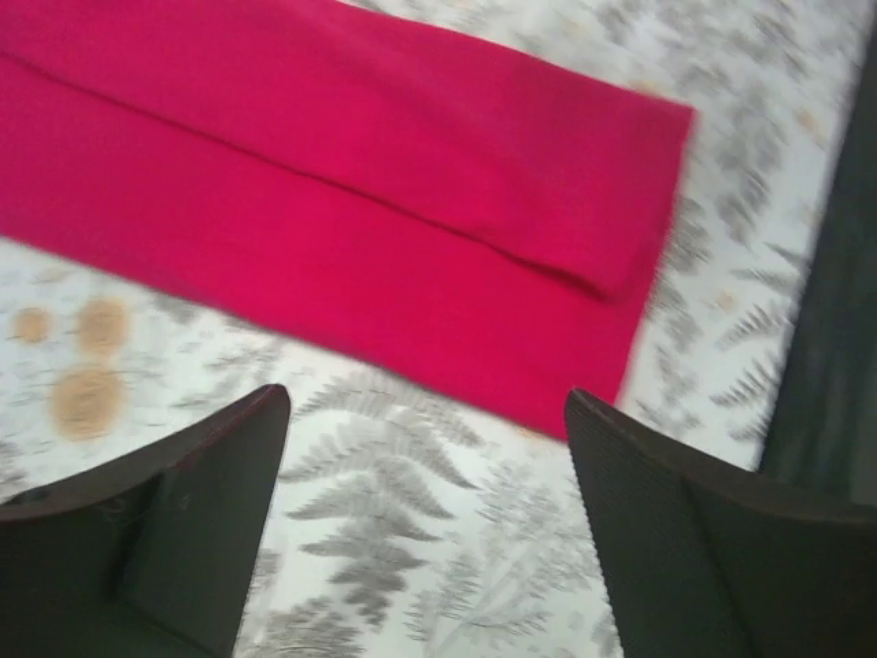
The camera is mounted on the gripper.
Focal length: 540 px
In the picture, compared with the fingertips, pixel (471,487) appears lower.
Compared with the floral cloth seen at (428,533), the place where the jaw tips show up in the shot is higher.
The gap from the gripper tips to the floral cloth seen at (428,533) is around 0.141 m.
